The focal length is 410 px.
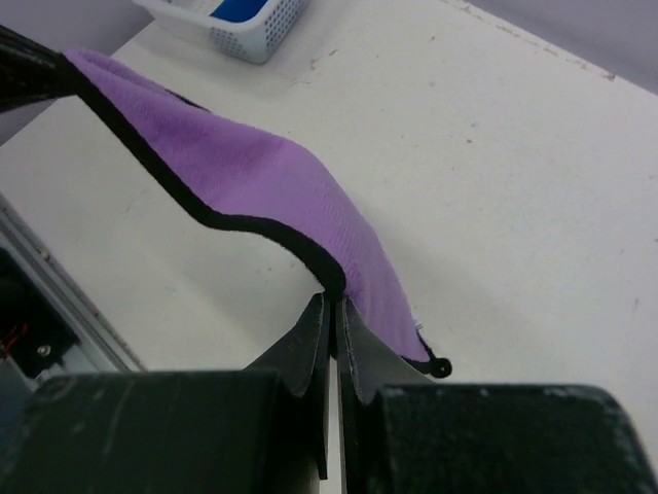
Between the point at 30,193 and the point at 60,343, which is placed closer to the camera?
the point at 60,343

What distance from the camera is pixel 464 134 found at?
0.541 meters

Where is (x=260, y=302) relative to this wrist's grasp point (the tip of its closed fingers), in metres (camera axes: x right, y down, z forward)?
(-0.093, 0.042, 0.347)

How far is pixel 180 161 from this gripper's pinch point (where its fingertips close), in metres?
0.096

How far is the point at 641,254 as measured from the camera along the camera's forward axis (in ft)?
1.507

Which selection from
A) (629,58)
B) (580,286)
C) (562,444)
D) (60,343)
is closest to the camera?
(562,444)

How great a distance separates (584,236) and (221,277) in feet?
1.458

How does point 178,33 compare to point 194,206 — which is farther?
point 178,33

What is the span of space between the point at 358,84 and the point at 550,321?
1.341ft

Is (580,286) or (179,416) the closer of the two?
(179,416)

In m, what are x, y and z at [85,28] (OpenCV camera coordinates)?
(-0.411, -0.368, 0.653)

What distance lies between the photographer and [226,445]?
0.101 feet

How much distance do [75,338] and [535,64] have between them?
71.7 cm

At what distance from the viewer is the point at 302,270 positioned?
1.657 ft

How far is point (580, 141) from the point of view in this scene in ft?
1.695

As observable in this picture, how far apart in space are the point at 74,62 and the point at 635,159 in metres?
0.587

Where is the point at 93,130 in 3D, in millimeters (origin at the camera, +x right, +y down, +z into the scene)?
(-380, -192, 623)

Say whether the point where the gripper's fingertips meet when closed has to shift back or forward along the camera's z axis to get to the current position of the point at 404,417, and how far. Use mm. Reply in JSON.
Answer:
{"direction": "back", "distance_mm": 117}

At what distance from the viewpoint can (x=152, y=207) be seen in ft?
1.841

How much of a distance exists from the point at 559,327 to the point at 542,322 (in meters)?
0.019

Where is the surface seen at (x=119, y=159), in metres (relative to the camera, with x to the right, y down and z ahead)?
(-0.324, -0.141, 0.598)

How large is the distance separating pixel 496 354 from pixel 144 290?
0.436 meters

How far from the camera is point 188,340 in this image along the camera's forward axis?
491 mm

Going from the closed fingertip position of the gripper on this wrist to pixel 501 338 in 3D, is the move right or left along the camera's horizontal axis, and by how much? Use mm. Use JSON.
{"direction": "right", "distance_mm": 184}

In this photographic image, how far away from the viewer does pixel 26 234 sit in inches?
22.57

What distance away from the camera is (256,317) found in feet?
1.608

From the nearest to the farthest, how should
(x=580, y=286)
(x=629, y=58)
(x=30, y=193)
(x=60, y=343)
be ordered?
(x=580, y=286) < (x=60, y=343) < (x=629, y=58) < (x=30, y=193)
